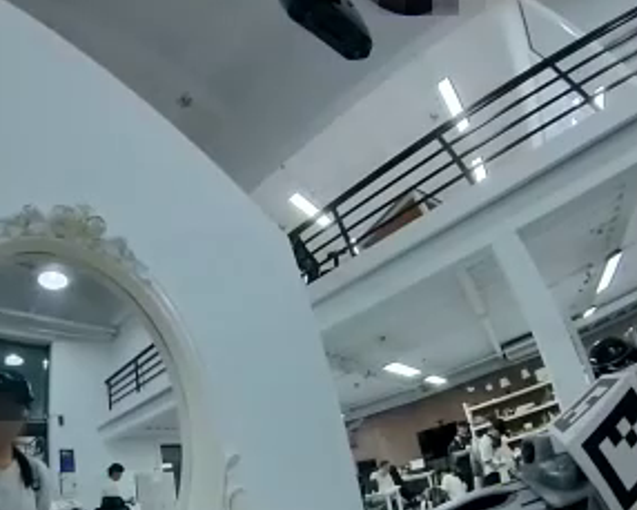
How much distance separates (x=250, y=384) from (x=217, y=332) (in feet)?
0.442

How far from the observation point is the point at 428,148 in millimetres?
3954

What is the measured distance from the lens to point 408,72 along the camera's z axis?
14.701 feet

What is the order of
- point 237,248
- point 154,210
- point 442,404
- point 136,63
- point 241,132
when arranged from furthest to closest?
point 442,404 > point 241,132 > point 136,63 > point 237,248 > point 154,210

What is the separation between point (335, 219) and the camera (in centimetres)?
383.9

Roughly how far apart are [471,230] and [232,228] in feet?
7.947

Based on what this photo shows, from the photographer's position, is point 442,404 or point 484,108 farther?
point 442,404

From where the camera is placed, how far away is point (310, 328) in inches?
46.11

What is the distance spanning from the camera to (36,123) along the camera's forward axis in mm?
571

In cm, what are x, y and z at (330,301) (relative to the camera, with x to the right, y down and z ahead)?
(12.9, 45.3, 338.7)

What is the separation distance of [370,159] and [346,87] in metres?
1.107

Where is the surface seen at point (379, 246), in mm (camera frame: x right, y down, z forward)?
(565, -88, 3293)

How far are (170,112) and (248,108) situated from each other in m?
0.976

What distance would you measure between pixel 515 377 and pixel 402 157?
4838 mm

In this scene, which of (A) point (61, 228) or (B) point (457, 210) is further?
(B) point (457, 210)

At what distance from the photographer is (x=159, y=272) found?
2.015 ft

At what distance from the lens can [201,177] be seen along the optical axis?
108.9cm

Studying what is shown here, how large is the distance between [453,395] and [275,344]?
6489 millimetres

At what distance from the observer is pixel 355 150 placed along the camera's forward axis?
501.7 cm

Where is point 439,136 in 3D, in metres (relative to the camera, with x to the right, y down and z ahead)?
(1.195, -1.157, 3.459)

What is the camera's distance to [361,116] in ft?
15.490

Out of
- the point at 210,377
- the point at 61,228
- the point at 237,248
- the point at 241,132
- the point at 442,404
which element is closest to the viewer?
the point at 61,228

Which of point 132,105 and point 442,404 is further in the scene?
point 442,404
